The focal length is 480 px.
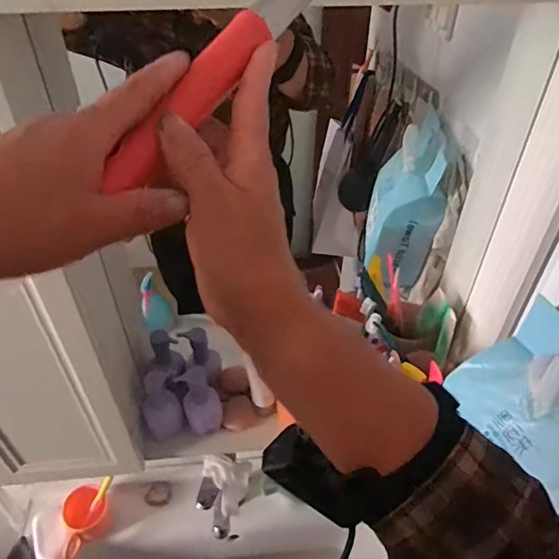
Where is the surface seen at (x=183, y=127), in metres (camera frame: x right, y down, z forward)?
(-0.046, -0.072, 0.229)

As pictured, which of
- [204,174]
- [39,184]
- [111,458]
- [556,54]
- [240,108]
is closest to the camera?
[39,184]

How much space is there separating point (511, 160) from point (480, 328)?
23.3 centimetres

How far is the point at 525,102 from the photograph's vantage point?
1.769ft

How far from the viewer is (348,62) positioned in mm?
1285

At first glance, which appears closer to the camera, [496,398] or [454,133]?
[496,398]

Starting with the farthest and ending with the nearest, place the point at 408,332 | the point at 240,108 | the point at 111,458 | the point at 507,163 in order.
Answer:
the point at 408,332 → the point at 111,458 → the point at 507,163 → the point at 240,108

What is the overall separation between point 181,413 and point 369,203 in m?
0.533

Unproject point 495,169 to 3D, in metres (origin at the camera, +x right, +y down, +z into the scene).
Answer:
(0.278, -0.142, 0.618)

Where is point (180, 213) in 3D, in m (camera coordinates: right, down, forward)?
(-0.047, -0.031, 0.227)

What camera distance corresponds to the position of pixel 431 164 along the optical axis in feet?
2.626

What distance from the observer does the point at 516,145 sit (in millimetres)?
565

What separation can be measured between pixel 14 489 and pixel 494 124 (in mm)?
1069

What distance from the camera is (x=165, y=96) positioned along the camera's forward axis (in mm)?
237

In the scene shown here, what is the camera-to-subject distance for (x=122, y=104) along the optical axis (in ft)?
0.715

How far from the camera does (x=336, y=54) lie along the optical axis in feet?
4.257

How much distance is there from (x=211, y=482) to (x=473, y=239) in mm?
569

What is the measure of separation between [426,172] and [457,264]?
170mm

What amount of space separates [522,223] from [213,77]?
1.464 ft

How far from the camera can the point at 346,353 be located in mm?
249

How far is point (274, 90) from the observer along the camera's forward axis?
804 millimetres

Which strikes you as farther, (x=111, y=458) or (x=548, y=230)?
(x=111, y=458)

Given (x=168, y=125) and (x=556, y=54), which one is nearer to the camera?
(x=168, y=125)
